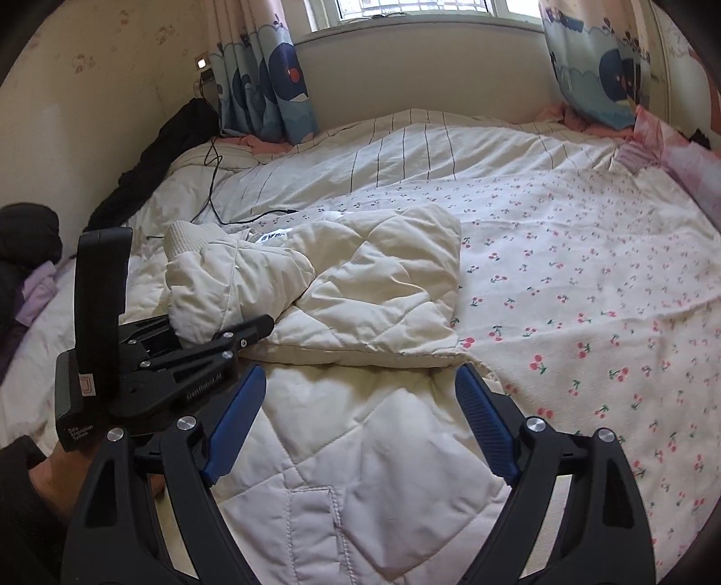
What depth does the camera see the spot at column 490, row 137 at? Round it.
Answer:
52 centimeters.
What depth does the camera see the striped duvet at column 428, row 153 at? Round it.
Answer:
54 centimeters.
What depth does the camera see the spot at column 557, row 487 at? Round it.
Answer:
11 centimeters.
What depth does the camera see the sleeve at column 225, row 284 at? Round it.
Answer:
20 centimeters.
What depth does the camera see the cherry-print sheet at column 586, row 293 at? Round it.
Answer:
22 centimeters.
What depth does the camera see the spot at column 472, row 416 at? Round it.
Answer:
9 centimeters.
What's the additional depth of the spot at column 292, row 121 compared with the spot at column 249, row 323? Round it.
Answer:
57 centimeters.
